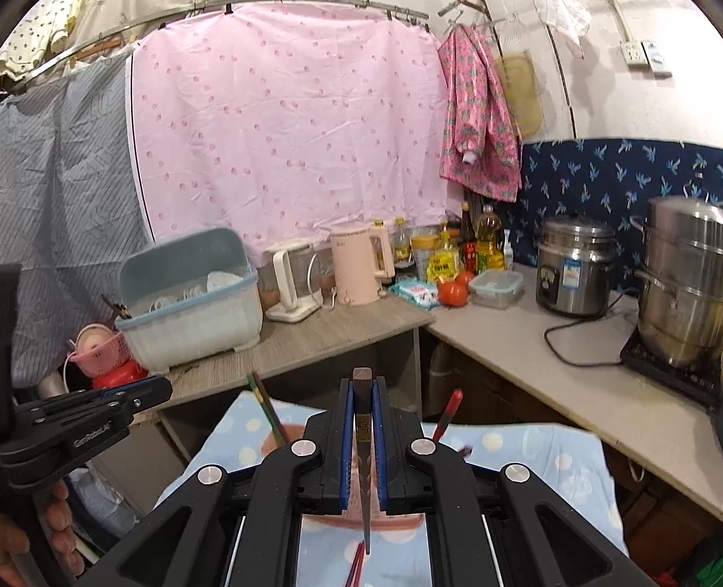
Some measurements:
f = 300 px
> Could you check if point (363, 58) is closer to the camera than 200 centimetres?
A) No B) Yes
B) Yes
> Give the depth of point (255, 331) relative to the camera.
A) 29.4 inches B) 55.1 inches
A) 29.4 inches
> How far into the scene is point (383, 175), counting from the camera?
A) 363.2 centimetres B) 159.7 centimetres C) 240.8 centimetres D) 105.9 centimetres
D) 105.9 centimetres
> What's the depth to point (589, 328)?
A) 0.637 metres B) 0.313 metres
A) 0.637 metres
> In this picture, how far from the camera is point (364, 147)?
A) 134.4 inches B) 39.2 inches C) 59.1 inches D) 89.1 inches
B) 39.2 inches
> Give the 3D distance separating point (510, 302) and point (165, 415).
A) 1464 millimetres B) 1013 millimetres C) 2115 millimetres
B) 1013 millimetres
